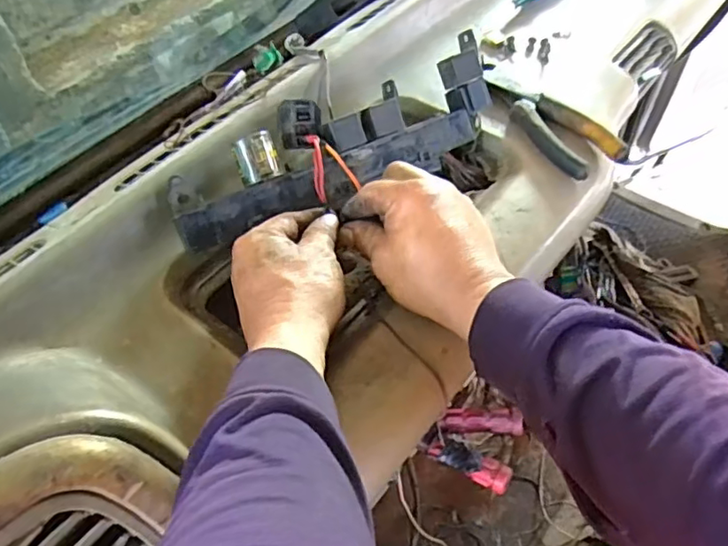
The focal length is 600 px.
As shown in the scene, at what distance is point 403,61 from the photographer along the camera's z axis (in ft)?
1.967

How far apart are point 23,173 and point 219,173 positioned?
0.167 meters

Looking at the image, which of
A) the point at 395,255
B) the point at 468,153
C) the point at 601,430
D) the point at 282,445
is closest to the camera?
the point at 282,445

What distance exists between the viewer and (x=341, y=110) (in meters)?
0.553

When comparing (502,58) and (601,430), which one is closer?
(601,430)

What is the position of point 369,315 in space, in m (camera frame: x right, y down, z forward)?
(0.004, 0.031, 0.445)

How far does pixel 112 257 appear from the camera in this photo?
44.7 cm

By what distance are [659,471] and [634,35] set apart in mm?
502

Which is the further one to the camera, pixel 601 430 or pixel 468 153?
pixel 468 153

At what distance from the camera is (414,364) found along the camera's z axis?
407 mm

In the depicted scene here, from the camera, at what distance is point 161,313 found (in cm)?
43.1

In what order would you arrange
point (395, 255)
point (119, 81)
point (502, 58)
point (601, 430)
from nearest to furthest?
point (601, 430)
point (395, 255)
point (502, 58)
point (119, 81)

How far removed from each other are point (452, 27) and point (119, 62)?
1613 millimetres

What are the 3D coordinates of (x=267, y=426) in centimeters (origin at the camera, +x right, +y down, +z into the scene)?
(-4.6, 7.4, 28.8)

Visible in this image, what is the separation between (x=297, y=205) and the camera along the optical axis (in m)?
0.469

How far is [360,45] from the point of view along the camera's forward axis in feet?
1.883

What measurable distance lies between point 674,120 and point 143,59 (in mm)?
1565

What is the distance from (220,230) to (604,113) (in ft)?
1.220

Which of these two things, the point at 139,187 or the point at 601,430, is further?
the point at 139,187

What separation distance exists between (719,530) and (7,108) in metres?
1.953

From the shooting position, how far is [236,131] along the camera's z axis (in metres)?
0.501

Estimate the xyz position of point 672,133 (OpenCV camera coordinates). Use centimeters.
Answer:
(68.6, -31.0, 133.8)

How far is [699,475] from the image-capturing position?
26.5cm
